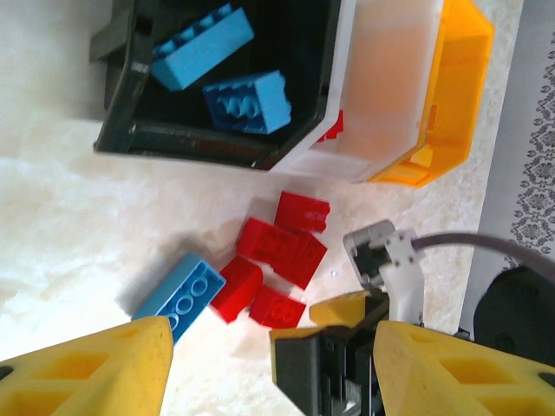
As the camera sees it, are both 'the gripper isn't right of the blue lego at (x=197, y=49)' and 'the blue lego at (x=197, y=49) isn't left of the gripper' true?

no

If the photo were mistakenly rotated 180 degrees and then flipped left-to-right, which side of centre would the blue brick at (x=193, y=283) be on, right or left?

left

